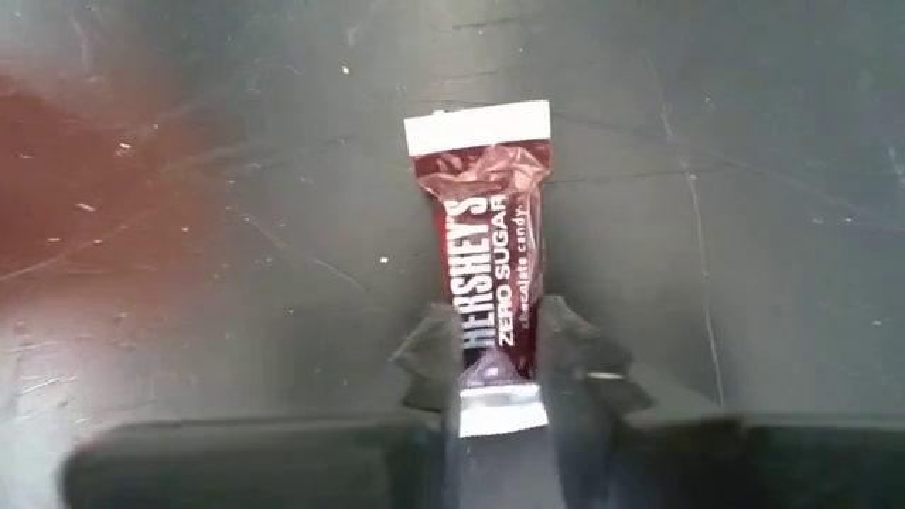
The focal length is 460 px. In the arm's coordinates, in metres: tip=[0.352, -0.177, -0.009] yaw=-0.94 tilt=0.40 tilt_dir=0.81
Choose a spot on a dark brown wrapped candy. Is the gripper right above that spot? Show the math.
Dark brown wrapped candy: at (488, 246)
Spot straight below the gripper: (495, 329)
Offset right in the image: about -0.002 m
Offset up in the image: about 0.019 m
Image right, in the arm's axes = (cos(yaw), sin(yaw)) = (cos(-0.94), sin(-0.94)) = (0.590, -0.808)
Image up, in the arm's axes = (-sin(yaw), cos(yaw)) = (0.808, 0.590)
Move = offset right * image right + offset up * image up = -0.002 * (0.590, -0.808) + 0.019 * (0.808, 0.590) = (0.014, 0.013) m
New position = tip + move = (0.352, -0.177) + (0.014, 0.013) = (0.366, -0.164) m
Distance to move = sqrt(0.014^2 + 0.013^2) = 0.019 m
Lined up (within 0.02 m)? 0.019 < 0.02, so yes
